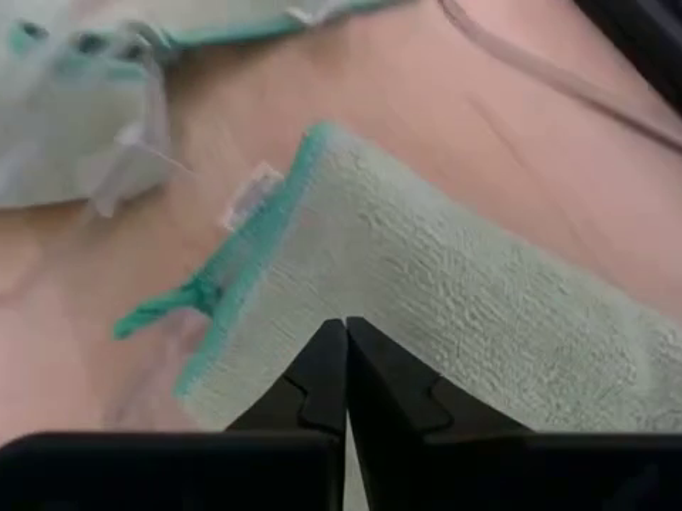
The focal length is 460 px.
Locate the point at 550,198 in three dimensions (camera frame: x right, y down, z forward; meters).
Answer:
(0.082, -0.023, 0.190)

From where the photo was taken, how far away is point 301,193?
153 millimetres

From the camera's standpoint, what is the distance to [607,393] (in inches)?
6.02

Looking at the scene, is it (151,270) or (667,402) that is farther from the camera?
(151,270)

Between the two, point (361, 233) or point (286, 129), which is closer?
point (361, 233)

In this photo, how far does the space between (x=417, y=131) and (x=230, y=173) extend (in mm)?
81

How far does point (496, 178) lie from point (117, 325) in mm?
163

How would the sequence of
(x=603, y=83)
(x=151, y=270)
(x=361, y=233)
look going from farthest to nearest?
(x=603, y=83), (x=151, y=270), (x=361, y=233)

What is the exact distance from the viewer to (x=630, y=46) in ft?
0.668

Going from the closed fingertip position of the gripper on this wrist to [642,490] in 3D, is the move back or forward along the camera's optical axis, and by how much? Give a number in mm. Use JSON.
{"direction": "back", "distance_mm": 72}

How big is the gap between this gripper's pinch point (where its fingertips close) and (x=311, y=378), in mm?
37

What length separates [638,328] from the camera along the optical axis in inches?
6.23

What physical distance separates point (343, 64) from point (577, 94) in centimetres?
10.0

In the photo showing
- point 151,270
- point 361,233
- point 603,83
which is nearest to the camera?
point 361,233

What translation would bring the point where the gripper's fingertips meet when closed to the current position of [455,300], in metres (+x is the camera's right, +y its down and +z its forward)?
(0.036, -0.005, 0.043)

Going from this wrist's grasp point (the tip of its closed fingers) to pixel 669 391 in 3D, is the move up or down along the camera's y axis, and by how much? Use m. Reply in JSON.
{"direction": "down", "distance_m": 0.024}

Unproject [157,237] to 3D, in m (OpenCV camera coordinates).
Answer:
(-0.077, -0.007, 0.185)

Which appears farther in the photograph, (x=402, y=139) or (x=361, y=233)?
(x=402, y=139)

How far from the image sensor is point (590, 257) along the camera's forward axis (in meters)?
0.182

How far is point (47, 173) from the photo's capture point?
17.7cm

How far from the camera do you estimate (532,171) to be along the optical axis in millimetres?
193

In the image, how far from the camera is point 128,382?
0.169 m

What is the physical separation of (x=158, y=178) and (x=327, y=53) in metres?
0.095

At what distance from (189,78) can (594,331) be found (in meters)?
0.192

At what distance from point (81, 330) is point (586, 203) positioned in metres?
0.205

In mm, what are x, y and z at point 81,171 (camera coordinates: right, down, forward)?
(-104, -34, 174)

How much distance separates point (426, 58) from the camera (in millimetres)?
209
